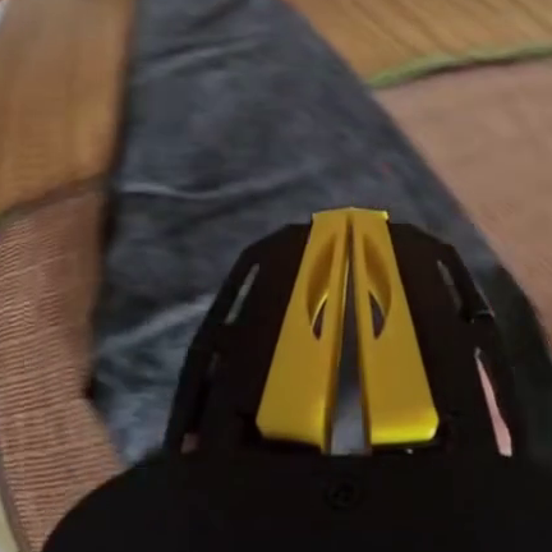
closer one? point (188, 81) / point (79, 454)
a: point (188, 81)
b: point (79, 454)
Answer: b: point (79, 454)
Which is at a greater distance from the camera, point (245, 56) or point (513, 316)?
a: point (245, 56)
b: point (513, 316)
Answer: a: point (245, 56)
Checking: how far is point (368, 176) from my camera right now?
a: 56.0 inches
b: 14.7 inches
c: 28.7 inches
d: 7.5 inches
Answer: b: 14.7 inches
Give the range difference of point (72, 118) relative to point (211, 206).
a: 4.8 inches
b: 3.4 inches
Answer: b: 3.4 inches
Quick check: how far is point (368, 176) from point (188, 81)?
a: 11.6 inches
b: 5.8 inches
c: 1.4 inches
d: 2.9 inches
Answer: a: 11.6 inches
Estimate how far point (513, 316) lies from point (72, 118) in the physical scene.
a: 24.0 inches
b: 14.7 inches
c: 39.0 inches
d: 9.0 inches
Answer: a: 24.0 inches
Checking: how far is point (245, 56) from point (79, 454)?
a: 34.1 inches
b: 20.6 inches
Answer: b: 20.6 inches
